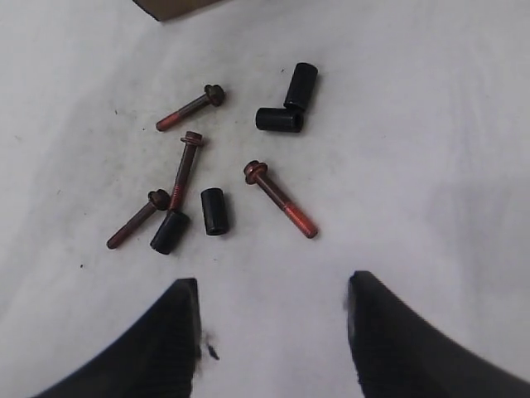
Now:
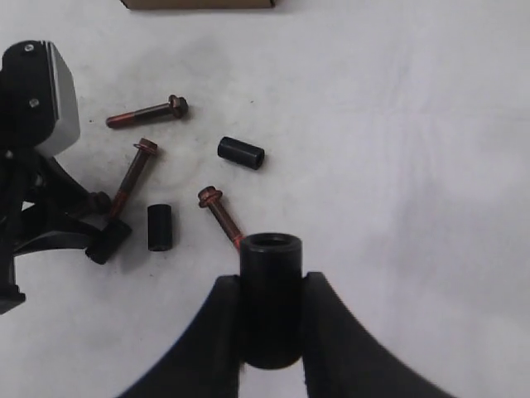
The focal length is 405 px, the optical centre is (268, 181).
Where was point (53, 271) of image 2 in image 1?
[130, 271]
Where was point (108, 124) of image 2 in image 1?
[158, 128]
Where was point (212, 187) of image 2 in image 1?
[255, 161]
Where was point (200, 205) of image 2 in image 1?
[247, 181]
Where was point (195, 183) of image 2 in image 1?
[241, 163]
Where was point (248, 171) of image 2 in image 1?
[290, 137]
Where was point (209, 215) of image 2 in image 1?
[259, 190]
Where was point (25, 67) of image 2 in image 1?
moved
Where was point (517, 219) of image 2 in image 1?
out of view
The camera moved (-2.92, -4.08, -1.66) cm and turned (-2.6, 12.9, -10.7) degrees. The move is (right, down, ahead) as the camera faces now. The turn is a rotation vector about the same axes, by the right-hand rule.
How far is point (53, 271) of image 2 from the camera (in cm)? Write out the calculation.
In image 1: (130, 271)
Lens distortion: small
Corrected for the turn = (130, 271) rotated by (2.6, -12.9, 10.7) degrees = (5, 222)
Parallax in y = 222 - 271 = -49 px
Pixels from centre = 222 - 181 = 41 px
Depth = (focal length · move down - pixels from centre · move ahead) / parallax = (405 · (-4.08) - 41 · (-1.66)) / (-49) = (-1652.4 - (-68.06)) / (-49) = -1584.34 / (-49) = 32.3 cm
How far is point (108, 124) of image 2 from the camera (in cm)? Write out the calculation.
In image 1: (158, 128)
Lens distortion: small
Corrected for the turn = (158, 128) rotated by (2.6, -12.9, 10.7) degrees = (66, 73)
Parallax in y = 73 - 124 = -51 px
Pixels from centre = 73 - 181 = -108 px
Depth = (focal length · move down - pixels from centre · move ahead) / parallax = (405 · (-4.08) - (-108) · (-1.66)) / (-51) = (-1652.4 - 179.28) / (-51) = -1831.68 / (-51) = 35.9 cm
